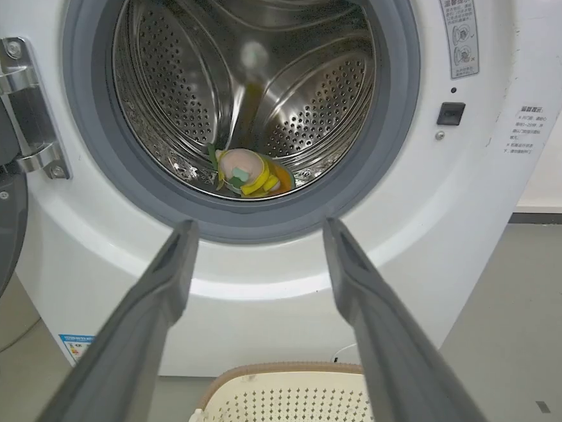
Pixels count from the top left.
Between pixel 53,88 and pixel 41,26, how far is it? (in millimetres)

56 mm

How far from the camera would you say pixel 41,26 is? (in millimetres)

263 mm

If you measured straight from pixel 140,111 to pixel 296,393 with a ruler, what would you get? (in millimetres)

464 mm

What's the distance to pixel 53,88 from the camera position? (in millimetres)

293 mm

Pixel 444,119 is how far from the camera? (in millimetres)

319 mm

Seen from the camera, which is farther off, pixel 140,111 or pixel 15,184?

Pixel 140,111

